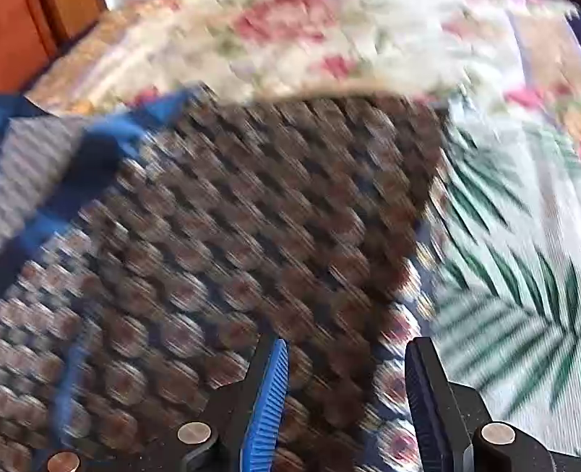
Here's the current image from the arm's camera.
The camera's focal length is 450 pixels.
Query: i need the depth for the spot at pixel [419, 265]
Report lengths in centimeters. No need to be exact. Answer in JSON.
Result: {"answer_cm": 20}
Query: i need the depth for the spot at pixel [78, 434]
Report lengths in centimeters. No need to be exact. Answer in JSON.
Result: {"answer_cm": 18}
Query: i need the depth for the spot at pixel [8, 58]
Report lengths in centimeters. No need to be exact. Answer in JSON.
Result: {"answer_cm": 101}
